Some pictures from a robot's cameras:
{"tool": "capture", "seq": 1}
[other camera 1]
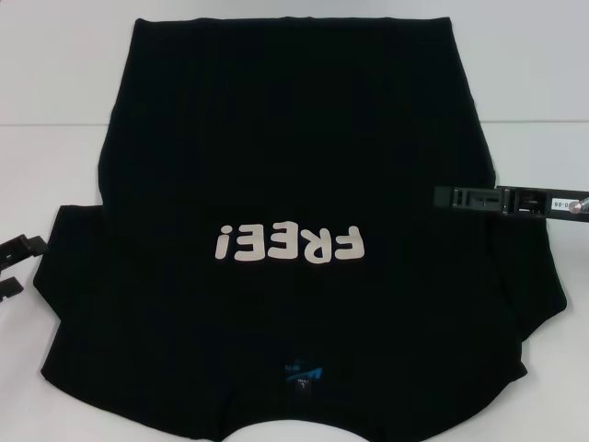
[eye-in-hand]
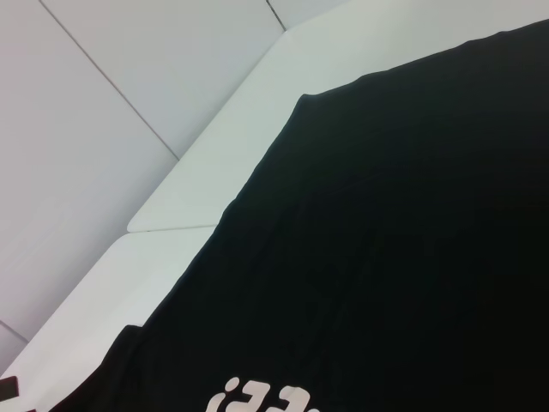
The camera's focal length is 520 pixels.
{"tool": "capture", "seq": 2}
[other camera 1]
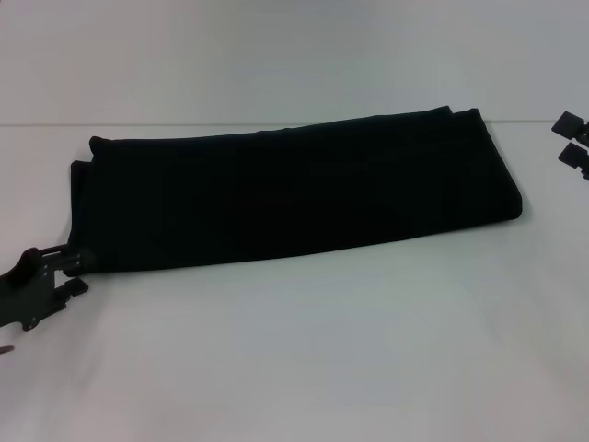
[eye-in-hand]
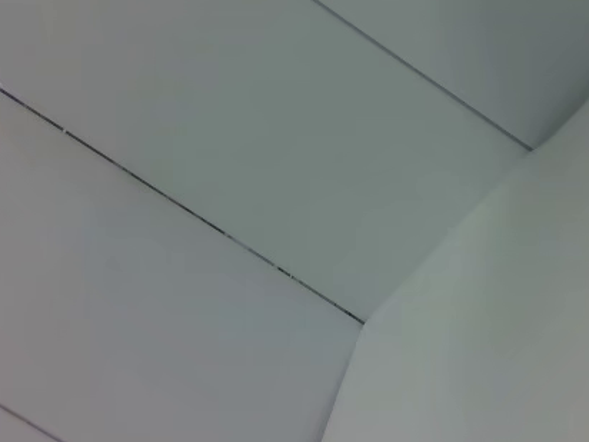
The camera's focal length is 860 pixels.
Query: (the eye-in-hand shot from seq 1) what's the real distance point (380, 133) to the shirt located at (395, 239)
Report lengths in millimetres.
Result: 181 mm.
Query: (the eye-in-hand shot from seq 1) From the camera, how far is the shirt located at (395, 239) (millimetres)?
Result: 435 mm.
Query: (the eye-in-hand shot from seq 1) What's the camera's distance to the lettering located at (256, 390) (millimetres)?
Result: 403 mm.
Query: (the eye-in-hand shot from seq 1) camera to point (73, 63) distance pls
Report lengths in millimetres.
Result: 826 mm.
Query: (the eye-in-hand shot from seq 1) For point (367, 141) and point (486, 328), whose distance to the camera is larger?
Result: Point (367, 141).
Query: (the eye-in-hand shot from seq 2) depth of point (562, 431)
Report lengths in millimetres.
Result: 590 mm.
